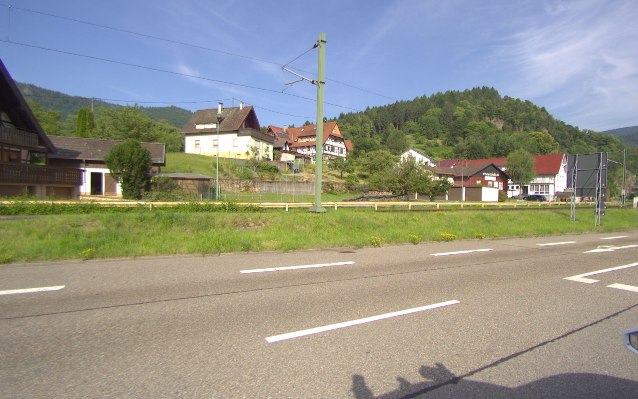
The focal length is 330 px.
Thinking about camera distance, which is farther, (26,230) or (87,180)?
(87,180)

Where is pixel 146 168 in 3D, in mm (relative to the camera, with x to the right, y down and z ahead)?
(-15354, -2818, 28654)

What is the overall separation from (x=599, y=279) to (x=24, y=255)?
1123 centimetres

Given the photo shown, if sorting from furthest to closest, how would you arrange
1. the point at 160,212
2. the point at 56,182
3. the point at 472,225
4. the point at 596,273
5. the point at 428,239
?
1. the point at 56,182
2. the point at 472,225
3. the point at 428,239
4. the point at 160,212
5. the point at 596,273

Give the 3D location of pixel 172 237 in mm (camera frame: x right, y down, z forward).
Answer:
(-4007, 919, 8806)

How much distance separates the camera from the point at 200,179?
110 feet

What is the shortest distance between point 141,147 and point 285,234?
2298 centimetres

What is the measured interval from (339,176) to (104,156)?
119 ft

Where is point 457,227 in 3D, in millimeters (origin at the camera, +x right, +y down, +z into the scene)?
(6001, 1075, 14485)

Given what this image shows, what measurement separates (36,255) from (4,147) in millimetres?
25206

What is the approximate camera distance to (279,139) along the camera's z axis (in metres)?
71.2

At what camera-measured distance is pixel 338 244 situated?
10428mm

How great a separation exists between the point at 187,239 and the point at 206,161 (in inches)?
1481

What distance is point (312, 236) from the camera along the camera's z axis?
417 inches

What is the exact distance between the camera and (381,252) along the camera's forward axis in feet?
28.0

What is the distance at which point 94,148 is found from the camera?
30159 mm

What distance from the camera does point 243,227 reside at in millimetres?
10312

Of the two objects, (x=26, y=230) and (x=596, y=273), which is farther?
(x=26, y=230)

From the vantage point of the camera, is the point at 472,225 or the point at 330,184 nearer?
the point at 472,225

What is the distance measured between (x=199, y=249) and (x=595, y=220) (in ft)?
84.7

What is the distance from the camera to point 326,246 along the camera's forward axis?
9.67 m

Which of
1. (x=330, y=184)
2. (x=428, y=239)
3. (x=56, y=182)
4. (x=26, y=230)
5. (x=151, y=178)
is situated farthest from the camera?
(x=330, y=184)

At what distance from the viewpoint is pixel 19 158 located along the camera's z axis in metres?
21.0
